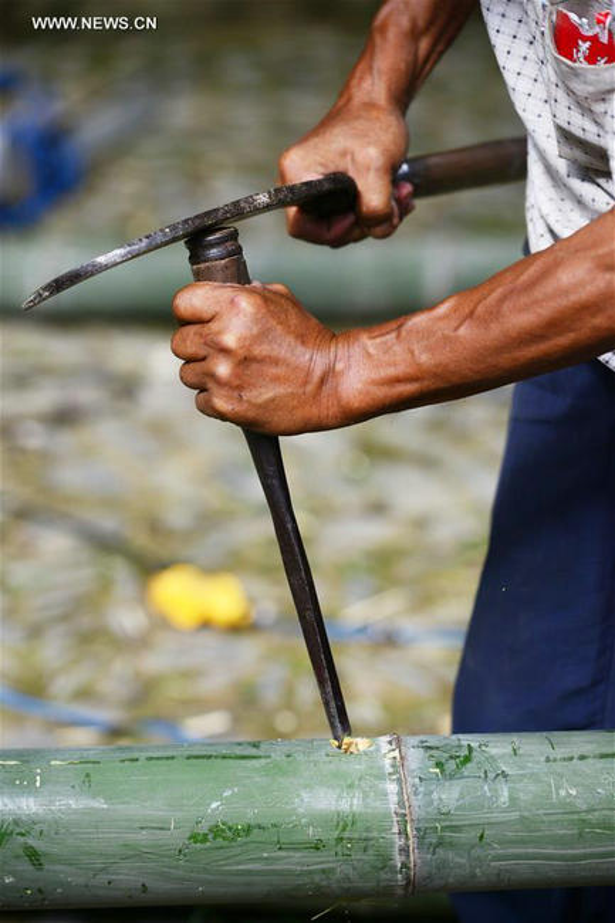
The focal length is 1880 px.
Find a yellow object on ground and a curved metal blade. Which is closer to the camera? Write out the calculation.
Yellow object on ground: at (198, 598), depth ≈ 242.3 cm
Curved metal blade: at (198, 225), depth ≈ 126.8 cm
Compare the depths: 126.8 < 242.3
Answer: curved metal blade
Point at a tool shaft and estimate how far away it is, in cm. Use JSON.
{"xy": [276, 492], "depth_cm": 135.3}
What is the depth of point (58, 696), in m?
2.251
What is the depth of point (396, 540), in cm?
265.5
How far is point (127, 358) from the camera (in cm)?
329.9
